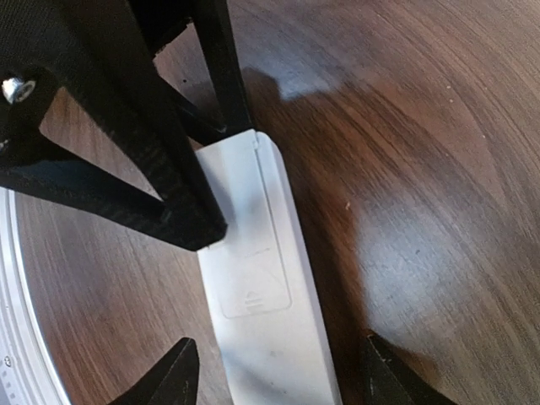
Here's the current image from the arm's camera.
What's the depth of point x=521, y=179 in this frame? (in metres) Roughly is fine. Somewhere near 0.09 metres.
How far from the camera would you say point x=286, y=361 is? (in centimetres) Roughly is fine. Roughly 8 centimetres.
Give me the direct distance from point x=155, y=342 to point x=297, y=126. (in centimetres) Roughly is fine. I'd say 12 centimetres.
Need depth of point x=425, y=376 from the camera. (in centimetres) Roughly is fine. It's about 8 centimetres away.
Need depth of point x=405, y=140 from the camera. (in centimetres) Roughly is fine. Roughly 11 centimetres.
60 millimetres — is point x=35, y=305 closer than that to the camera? No
